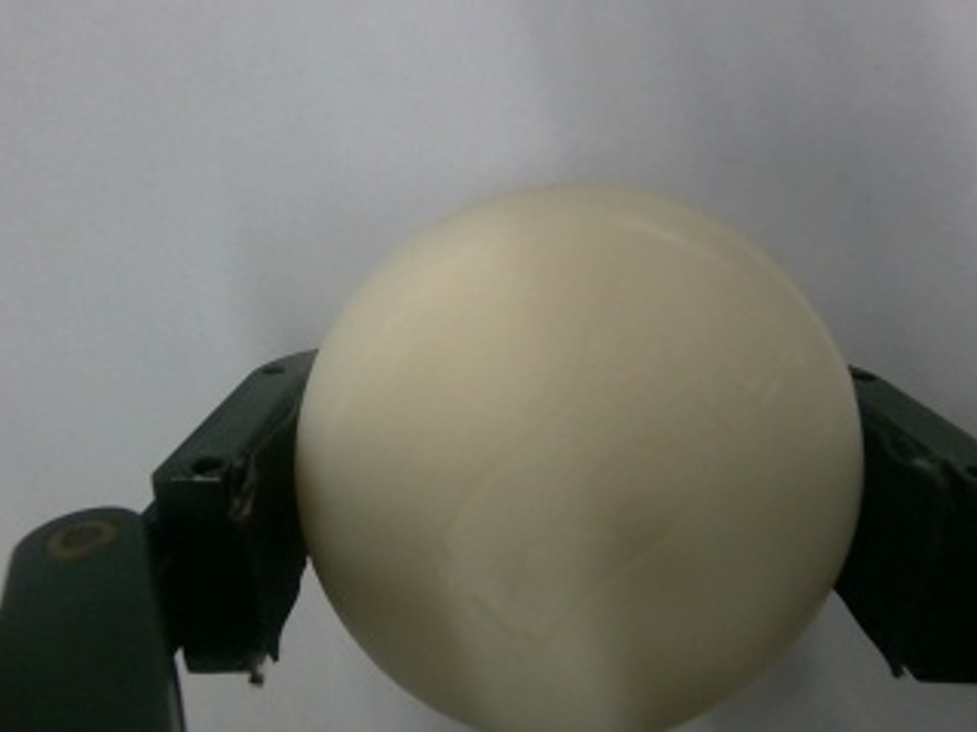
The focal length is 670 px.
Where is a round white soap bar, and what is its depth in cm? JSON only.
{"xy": [577, 448], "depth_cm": 6.1}
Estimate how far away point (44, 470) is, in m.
0.11
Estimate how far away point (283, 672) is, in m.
0.12
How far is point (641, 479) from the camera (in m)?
0.06
